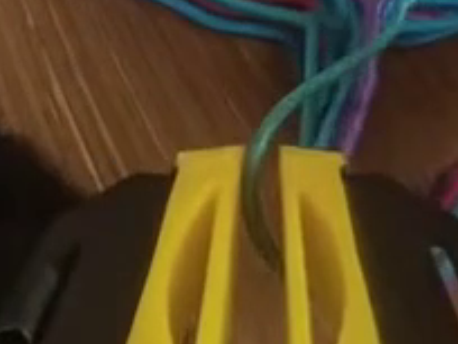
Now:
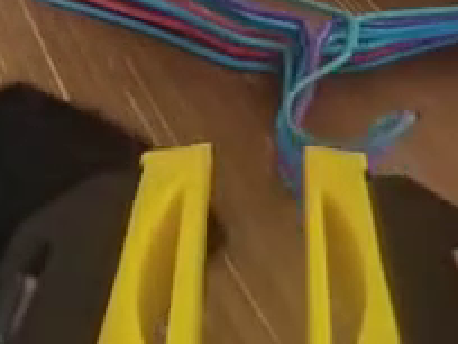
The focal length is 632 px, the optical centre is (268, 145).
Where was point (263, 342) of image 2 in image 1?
out of view
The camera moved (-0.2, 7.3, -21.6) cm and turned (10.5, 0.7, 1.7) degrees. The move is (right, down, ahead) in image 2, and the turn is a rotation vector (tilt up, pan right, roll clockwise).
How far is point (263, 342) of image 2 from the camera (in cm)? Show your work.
Same point in image 1: out of view, so can't triangulate
Estimated depth ≈ 43.5 cm
